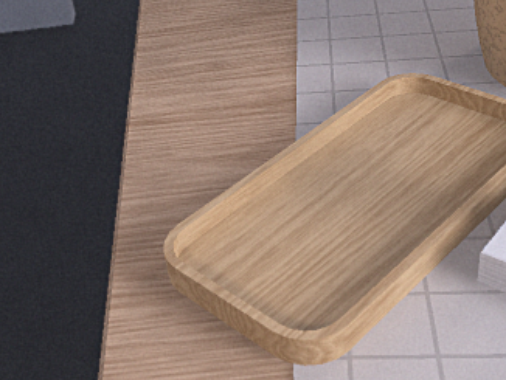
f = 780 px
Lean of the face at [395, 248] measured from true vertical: 90 degrees
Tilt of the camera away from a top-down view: 52 degrees
